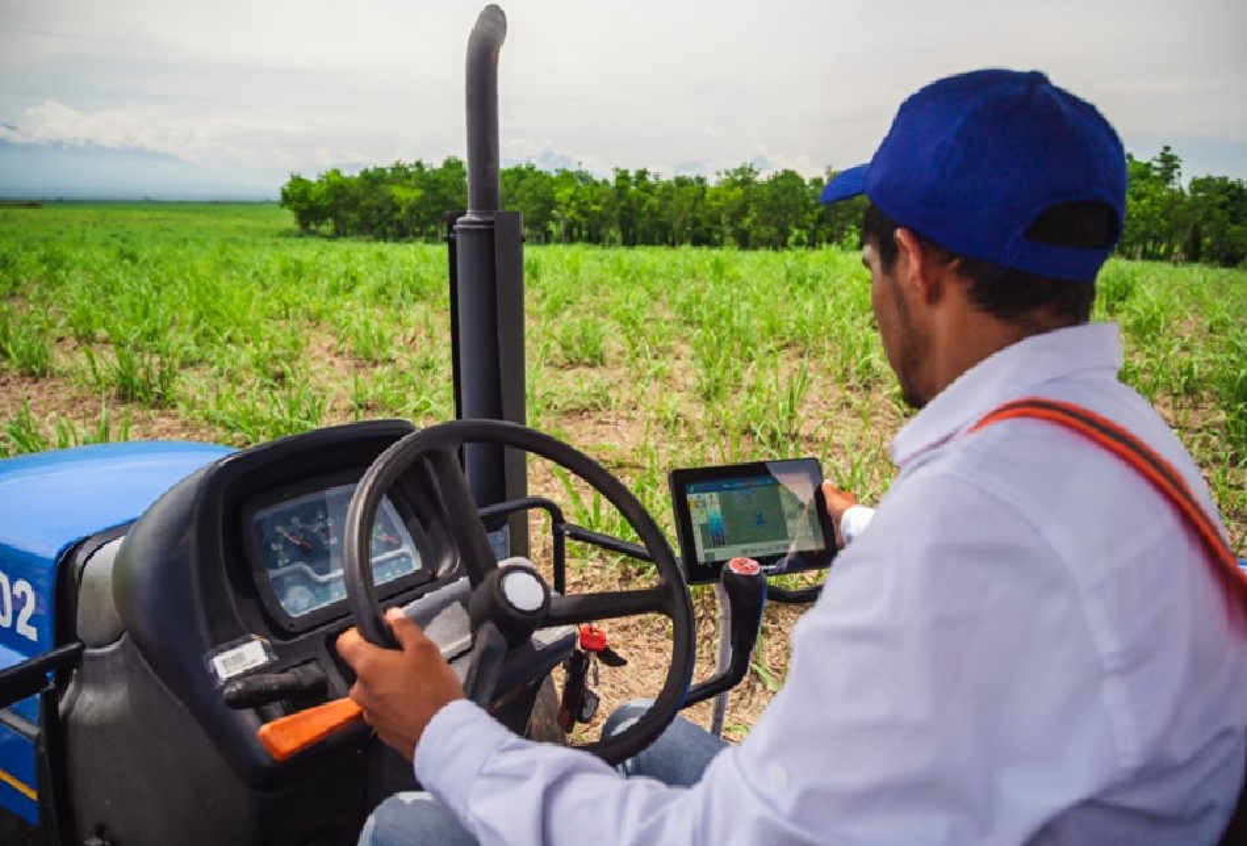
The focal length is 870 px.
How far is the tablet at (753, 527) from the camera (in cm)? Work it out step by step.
Opposite edges: (675, 528), (828, 509)
Real span: about 28.5 cm
Apparent span = sqrt((828 - 675)^2 + (528 - 509)^2) = 154 px
Distance = focal length * real span / apparent span = 870 * 28.5 / 154 = 161.0 cm
